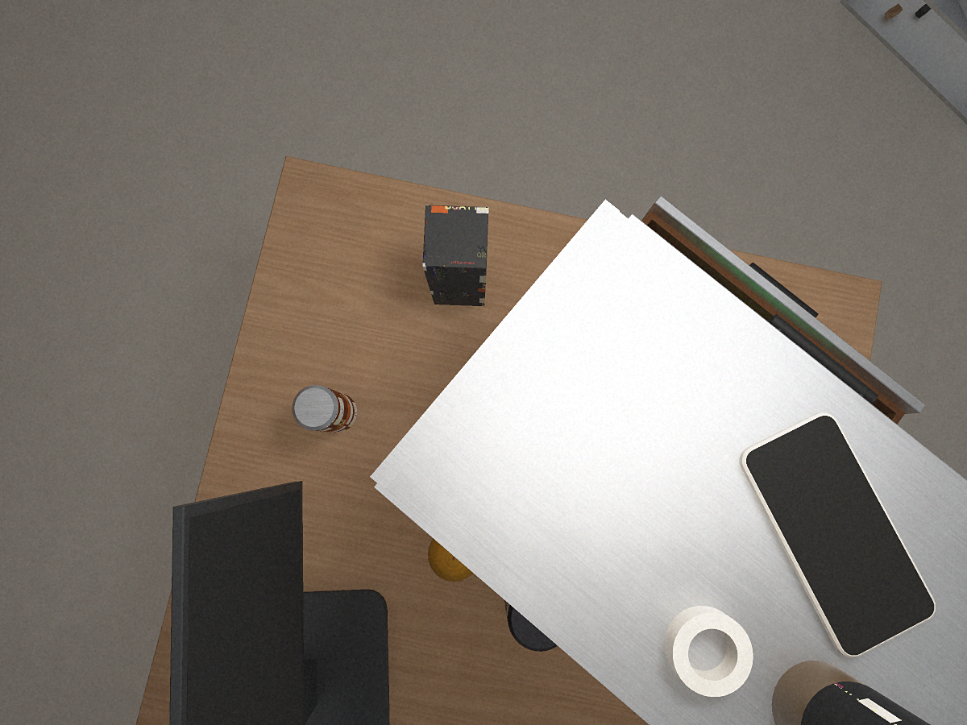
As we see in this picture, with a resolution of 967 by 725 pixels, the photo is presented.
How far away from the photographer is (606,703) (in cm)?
86.2

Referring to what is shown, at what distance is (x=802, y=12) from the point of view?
1.99 m

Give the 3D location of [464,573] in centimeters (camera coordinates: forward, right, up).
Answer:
(82.7, -2.3, -26.1)

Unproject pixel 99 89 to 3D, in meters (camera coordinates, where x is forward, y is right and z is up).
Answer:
(1.936, -1.113, 0.793)

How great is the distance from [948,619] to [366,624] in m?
0.64

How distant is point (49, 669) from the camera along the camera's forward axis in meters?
1.74

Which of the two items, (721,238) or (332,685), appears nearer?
(332,685)

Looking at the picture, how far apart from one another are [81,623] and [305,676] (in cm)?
131.3

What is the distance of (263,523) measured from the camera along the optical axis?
634mm

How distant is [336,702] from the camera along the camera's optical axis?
849 millimetres

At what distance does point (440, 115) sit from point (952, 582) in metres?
1.77

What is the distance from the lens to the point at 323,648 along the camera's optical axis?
2.812ft

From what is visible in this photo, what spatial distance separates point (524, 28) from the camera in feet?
6.47

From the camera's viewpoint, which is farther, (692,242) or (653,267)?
(692,242)

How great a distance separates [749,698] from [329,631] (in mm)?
573

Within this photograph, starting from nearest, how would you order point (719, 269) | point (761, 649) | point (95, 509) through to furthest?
point (761, 649) < point (719, 269) < point (95, 509)

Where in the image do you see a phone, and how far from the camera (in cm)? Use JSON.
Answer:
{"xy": [837, 535], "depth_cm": 44.9}

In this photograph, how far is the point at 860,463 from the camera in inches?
17.99
